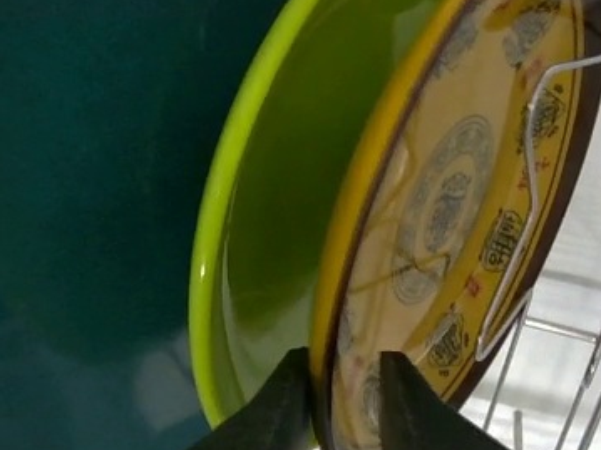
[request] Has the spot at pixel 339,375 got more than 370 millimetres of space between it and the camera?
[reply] Nope.
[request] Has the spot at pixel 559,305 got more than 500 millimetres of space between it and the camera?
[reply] Nope.
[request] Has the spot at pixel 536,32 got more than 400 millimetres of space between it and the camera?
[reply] Nope.
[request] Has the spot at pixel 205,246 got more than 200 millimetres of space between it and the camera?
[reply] Nope.
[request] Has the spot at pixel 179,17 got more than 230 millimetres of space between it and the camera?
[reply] Nope.
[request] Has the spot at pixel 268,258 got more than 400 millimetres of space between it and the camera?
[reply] Nope.
